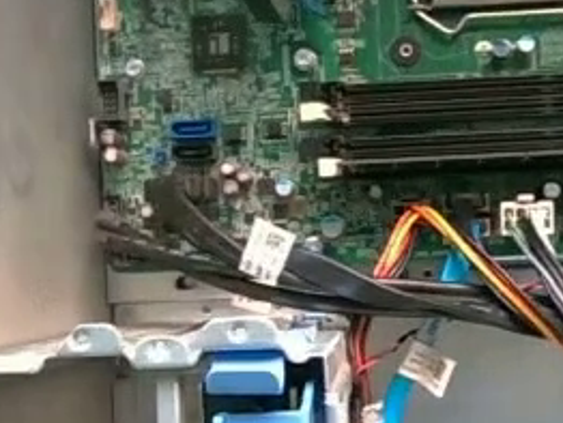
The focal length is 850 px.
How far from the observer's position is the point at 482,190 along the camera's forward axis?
31.6 cm

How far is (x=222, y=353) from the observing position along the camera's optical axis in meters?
0.190

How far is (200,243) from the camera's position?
0.272 m

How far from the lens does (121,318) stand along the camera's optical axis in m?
0.349

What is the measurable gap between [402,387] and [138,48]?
6.53 inches

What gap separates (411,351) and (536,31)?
0.133 m

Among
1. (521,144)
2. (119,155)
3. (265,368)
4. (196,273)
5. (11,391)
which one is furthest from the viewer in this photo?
(119,155)

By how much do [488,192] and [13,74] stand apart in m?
0.169

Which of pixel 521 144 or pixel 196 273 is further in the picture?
pixel 521 144

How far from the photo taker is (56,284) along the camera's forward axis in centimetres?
29.4

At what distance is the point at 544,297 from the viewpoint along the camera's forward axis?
27.1 cm

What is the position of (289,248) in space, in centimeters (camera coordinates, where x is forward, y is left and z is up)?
(25.6, -0.2, -1.1)

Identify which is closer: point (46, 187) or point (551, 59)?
point (46, 187)

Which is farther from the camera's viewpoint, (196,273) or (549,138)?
(549,138)

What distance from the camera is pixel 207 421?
191mm

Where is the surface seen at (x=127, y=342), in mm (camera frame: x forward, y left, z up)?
(192, 34, -30)

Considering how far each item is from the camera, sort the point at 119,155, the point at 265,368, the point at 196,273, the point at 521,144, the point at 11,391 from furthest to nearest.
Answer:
the point at 119,155 > the point at 521,144 > the point at 196,273 > the point at 11,391 > the point at 265,368

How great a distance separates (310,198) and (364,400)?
0.090 metres

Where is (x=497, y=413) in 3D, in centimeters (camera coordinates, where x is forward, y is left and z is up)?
(33.4, -8.8, -8.2)

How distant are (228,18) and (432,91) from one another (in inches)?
3.29

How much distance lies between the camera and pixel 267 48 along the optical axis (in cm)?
33.4

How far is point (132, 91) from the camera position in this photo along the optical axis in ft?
1.114

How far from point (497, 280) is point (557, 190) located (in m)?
0.058
